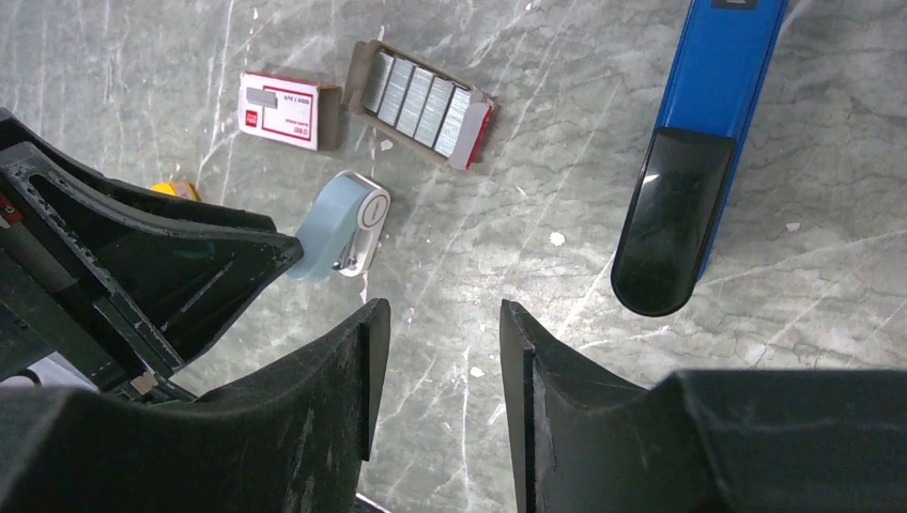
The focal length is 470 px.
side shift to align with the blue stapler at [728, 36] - Right 9 cm.
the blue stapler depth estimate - 15 cm.
